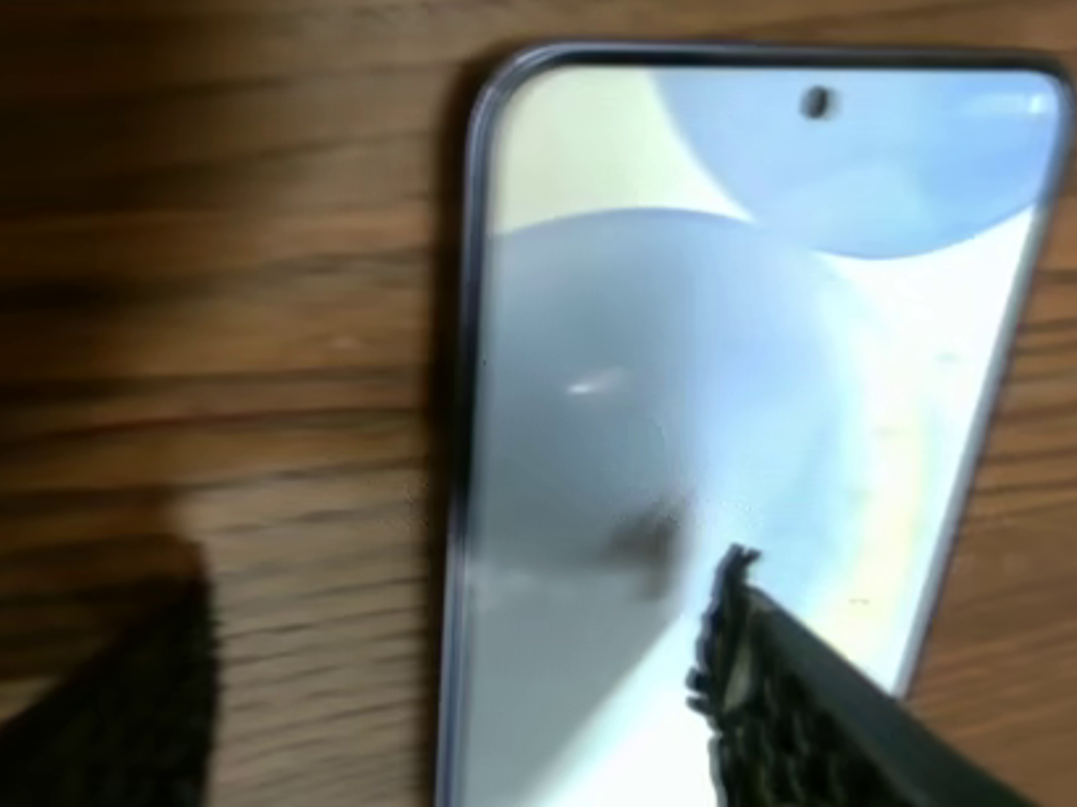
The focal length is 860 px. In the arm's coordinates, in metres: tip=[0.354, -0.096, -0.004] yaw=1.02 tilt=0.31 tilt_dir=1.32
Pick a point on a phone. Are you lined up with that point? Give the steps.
Phone: pixel (757, 206)
Going straight down, the gripper lands at: (398, 584)
Gap right in the image: about 0.041 m
Gap up in the image: about 0.045 m
Image right, in the arm's axes = (cos(yaw), sin(yaw)) = (cos(1.02), sin(1.02)) = (0.523, 0.852)
Image up, in the arm's axes = (-sin(yaw), cos(yaw)) = (-0.852, 0.523)
Move = gap right * image right + gap up * image up = 0.041 * (0.523, 0.852) + 0.045 * (-0.852, 0.523) = (-0.017, 0.058) m
Target = tip + move = (0.354, -0.096) + (-0.017, 0.058) = (0.337, -0.038) m
Distance to move = sqrt((-0.017)^2 + 0.058^2) = 0.060 m
Lined up (within 0.02 m)? 0.060 >= 0.02, so no
